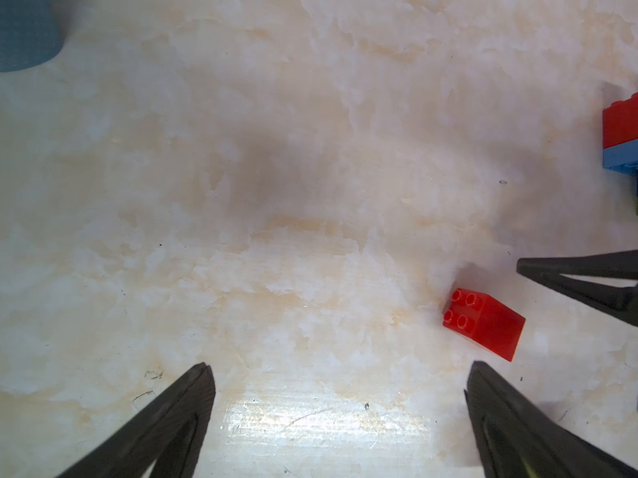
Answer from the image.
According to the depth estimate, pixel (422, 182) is 8.4 in from the camera.
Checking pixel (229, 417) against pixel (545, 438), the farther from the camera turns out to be pixel (229, 417).
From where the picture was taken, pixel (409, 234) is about 8.2 in away.
